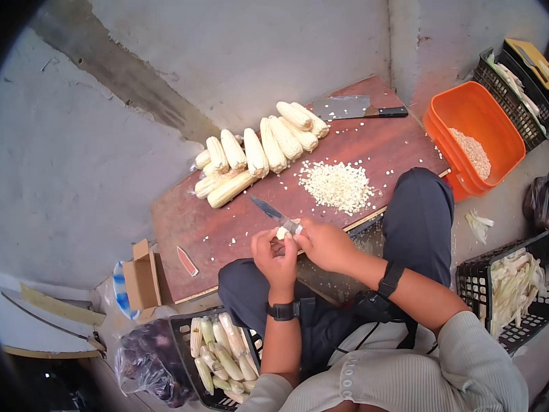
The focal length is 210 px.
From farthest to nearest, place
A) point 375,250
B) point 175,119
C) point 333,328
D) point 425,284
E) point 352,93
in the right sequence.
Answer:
point 375,250
point 352,93
point 175,119
point 333,328
point 425,284

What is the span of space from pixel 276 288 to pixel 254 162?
321 millimetres

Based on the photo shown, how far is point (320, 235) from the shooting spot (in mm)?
328

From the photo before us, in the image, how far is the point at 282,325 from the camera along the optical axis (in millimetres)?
363

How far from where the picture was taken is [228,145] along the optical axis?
0.580 meters

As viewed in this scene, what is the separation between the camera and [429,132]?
1.505ft

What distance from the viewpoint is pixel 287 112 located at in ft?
1.803

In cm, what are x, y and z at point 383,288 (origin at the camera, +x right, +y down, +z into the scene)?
(15.9, 12.3, 26.2)

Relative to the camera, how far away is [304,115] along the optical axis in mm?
512

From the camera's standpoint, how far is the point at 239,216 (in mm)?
603

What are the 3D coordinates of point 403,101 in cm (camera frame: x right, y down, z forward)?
(47.8, -39.9, 60.7)

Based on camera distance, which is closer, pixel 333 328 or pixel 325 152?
pixel 333 328

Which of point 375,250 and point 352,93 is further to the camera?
point 375,250

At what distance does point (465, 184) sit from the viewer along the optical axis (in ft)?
1.323

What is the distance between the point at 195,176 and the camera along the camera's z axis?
2.296 ft

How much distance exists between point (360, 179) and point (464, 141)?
0.574 metres

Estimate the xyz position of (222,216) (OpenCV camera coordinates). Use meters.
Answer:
(-0.157, 0.032, 0.624)

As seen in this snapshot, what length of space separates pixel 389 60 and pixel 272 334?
34.70 inches

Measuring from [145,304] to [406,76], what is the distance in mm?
1455

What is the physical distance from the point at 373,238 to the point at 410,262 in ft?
1.283

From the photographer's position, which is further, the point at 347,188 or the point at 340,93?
the point at 340,93

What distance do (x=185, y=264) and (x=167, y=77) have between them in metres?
0.554

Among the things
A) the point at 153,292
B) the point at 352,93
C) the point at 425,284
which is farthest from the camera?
the point at 153,292
